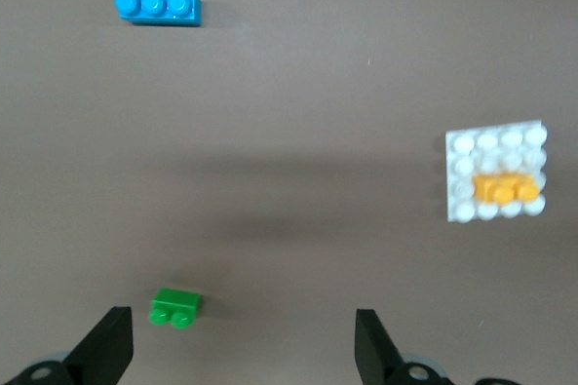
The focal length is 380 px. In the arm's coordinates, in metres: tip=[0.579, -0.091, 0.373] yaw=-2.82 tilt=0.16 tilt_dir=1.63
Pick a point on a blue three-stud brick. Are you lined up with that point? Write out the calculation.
Blue three-stud brick: pixel (141, 8)
Going straight down, the gripper lands at: (272, 152)
Error right in the image ≈ -0.154 m
Error up in the image ≈ 0.188 m
Image right, in the arm's axes = (cos(yaw), sin(yaw)) = (cos(-2.82), sin(-2.82)) = (-0.949, -0.316)
Image up, in the arm's axes = (-sin(yaw), cos(yaw)) = (0.316, -0.949)
Move = error right × image right + error up × image up = -0.154 × (-0.949, -0.316) + 0.188 × (0.316, -0.949) = (0.206, -0.130) m
Goal = tip + move = (0.579, -0.091) + (0.206, -0.130) = (0.785, -0.221) m
Distance to move = √(0.206² + (-0.130)²) = 0.244 m
Lined up (within 0.02 m)? 0.244 ≥ 0.02, so no
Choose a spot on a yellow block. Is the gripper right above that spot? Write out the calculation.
Yellow block: pixel (501, 188)
Going straight down, the gripper lands at: (272, 152)
Error right in the image ≈ 0.294 m
Error up in the image ≈ -0.042 m
Image right, in the arm's axes = (cos(yaw), sin(yaw)) = (cos(-2.82), sin(-2.82)) = (-0.949, -0.316)
Image up, in the arm's axes = (-sin(yaw), cos(yaw)) = (0.316, -0.949)
Move = error right × image right + error up × image up = 0.294 × (-0.949, -0.316) + (-0.042) × (0.316, -0.949) = (-0.292, -0.053) m
Goal = tip + move = (0.579, -0.091) + (-0.292, -0.053) = (0.287, -0.144) m
Distance to move = √((-0.292)² + (-0.053)²) = 0.297 m
Lined up (within 0.02 m)? 0.297 ≥ 0.02, so no
